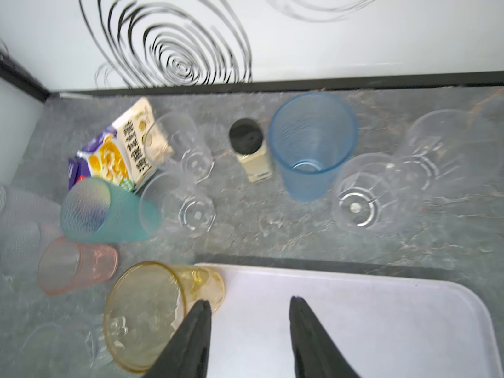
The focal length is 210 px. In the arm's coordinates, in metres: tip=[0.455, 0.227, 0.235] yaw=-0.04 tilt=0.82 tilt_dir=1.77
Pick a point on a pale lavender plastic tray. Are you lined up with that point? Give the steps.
Pale lavender plastic tray: pixel (405, 327)
Spot straight below the gripper: (284, 277)
Gap right in the image ~ 0.141 m
Gap up in the image ~ -0.051 m
Image right, in the arm's axes = (cos(yaw), sin(yaw)) = (cos(-0.04), sin(-0.04)) = (0.999, -0.040)
Image up, in the arm's axes = (-sin(yaw), cos(yaw)) = (0.040, 0.999)
Move = gap right * image right + gap up * image up = 0.141 * (0.999, -0.040) + (-0.051) * (0.040, 0.999) = (0.139, -0.057) m
New position = tip + move = (0.455, 0.227) + (0.139, -0.057) = (0.594, 0.170) m
Distance to move = sqrt(0.139**2 + (-0.057)**2) = 0.150 m
Lined up (within 0.02 m)? 0.150 >= 0.02, so no
